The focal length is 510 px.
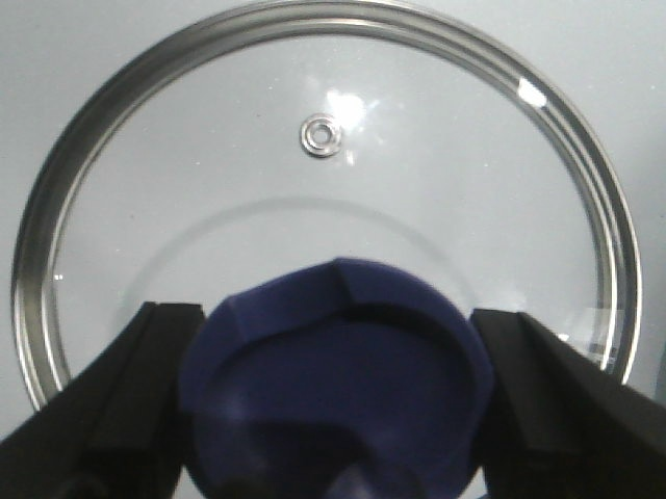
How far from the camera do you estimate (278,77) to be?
0.21 meters

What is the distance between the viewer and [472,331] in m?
0.08

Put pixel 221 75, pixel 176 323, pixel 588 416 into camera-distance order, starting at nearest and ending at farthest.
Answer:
pixel 588 416
pixel 176 323
pixel 221 75

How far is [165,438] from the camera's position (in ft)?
0.26

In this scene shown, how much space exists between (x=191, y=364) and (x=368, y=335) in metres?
0.03

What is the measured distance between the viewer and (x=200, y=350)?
8.1 cm

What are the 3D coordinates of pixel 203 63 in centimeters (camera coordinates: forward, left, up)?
(16.5, 4.2, 5.2)

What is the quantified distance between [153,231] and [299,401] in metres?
0.16

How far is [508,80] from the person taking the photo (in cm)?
17.0

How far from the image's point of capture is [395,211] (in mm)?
226

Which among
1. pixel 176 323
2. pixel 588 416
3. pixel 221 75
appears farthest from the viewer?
pixel 221 75

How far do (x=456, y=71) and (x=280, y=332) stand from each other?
17.6cm

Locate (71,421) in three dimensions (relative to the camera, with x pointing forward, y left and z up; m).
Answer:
(0.075, 0.038, -0.028)

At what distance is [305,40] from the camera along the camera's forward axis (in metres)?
0.21

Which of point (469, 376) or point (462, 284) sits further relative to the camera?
point (462, 284)

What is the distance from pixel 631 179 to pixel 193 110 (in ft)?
0.64

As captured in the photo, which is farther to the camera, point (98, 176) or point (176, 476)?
point (98, 176)

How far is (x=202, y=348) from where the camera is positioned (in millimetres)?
81

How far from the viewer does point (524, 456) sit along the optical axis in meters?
0.08

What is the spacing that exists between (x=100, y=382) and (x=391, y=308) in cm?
4.8

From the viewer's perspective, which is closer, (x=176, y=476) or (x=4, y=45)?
(x=176, y=476)

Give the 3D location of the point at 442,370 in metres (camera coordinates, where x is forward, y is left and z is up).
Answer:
(0.083, -0.018, -0.023)
